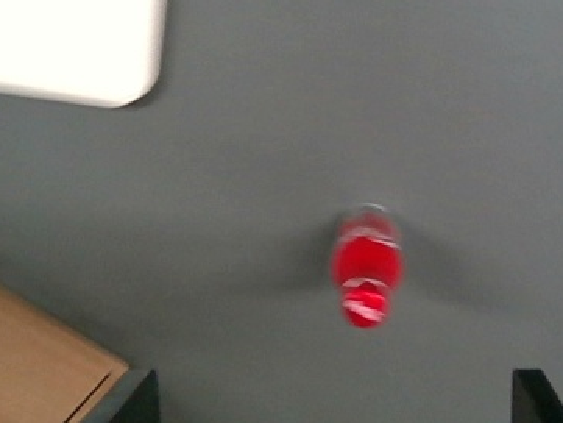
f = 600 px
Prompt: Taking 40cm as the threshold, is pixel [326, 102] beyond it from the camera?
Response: Yes.

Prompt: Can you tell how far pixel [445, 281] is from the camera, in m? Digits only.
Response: 0.574

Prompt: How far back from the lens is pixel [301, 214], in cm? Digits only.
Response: 57.6

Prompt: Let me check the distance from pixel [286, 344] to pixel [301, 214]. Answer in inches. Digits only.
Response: 5.3

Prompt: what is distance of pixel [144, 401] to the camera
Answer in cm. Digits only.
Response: 14.3

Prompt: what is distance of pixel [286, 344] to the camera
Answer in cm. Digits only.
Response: 61.1

